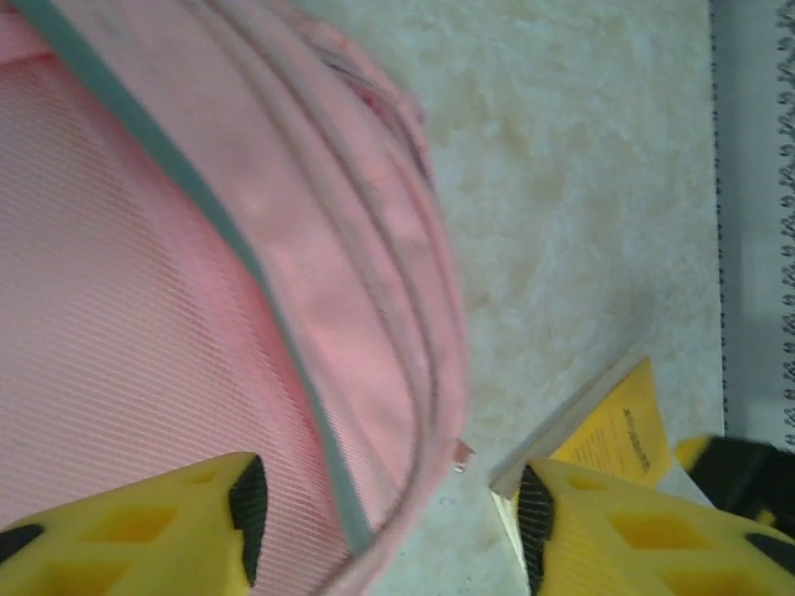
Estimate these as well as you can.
### Suppose a half-photo thumbnail must exclude the pink strap located at <20, 42>. Which half, left or right, should it show?
A. left
B. right
B

### If you covered the half of the photo that does show the part of the bag located at <227, 279>, which half would stay visible, right or left?
A. left
B. right
B

